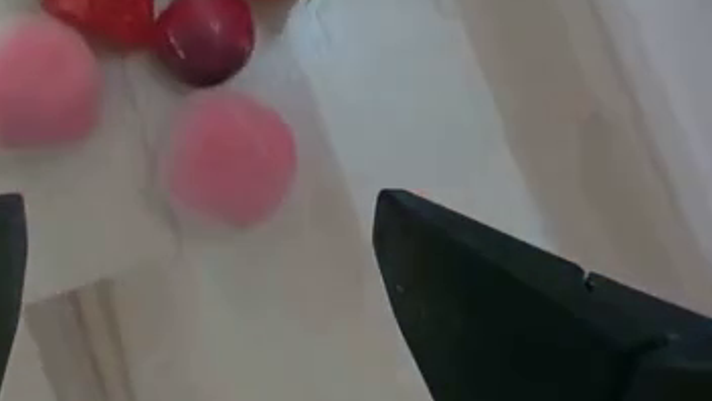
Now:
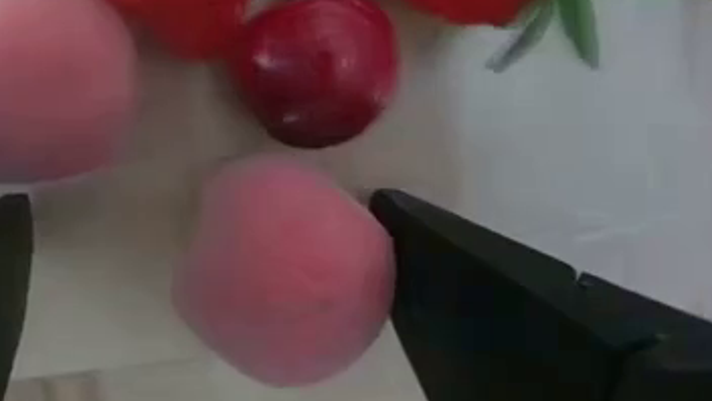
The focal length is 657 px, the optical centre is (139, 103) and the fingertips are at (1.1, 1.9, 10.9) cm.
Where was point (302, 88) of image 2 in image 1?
[197, 48]
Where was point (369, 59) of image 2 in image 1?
[233, 24]
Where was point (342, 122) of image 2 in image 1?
[228, 63]
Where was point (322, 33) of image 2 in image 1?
[199, 12]
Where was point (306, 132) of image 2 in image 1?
[208, 76]
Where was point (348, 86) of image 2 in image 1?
[225, 41]
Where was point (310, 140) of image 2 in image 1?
[212, 79]
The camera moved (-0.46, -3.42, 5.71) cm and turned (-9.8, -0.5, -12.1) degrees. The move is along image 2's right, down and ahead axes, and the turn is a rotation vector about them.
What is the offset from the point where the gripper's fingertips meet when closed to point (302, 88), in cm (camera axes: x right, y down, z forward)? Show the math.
In image 1: (197, 48)
Lens distortion: small
With the camera's turn undone = (197, 48) rotated by (9.8, 0.5, 12.1) degrees = (227, -53)
Disparity in y = -53 - 88 = -141 px
Pixels from centre = -53 - 103 = -156 px
Depth = (focal length * move down - pixels from centre * move ahead) / disparity = (657 * (-3.42) - (-156) * 5.71) / (-141) = (-2246.94 - (-890.76)) / (-141) = -1356.18 / (-141) = 9.6 cm
Right of the camera = (x - centre x) * depth / focal length = (302 - 139) * 9.6 / 657 = 2.4 cm
Down from the camera = (y - centre y) * depth / focal length = (88 - 103) * 9.6 / 657 = -0.2 cm
Offset = (right, down, depth) - fingertips = (2.4, -0.2, 9.6) - (1.1, 1.9, 10.9) = (1.3, -2.1, -1.3) cm
If I closed now, would that point be between the fingertips? no
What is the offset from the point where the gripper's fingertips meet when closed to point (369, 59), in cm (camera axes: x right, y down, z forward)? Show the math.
In image 1: (233, 24)
Lens distortion: small
With the camera's turn undone = (233, 24) rotated by (9.8, 0.5, 12.1) degrees = (269, -70)
Disparity in y = -70 - 59 = -129 px
Pixels from centre = -70 - 103 = -173 px
Depth = (focal length * move down - pixels from centre * move ahead) / disparity = (657 * (-3.42) - (-173) * 5.71) / (-129) = (-2246.94 - (-987.83)) / (-129) = -1259.11 / (-129) = 9.8 cm
Right of the camera = (x - centre x) * depth / focal length = (369 - 139) * 9.8 / 657 = 3.4 cm
Down from the camera = (y - centre y) * depth / focal length = (59 - 103) * 9.8 / 657 = -0.7 cm
Offset = (right, down, depth) - fingertips = (3.4, -0.7, 9.8) - (1.1, 1.9, 10.9) = (2.3, -2.6, -1.1) cm
If I closed now, would that point be between the fingertips? no
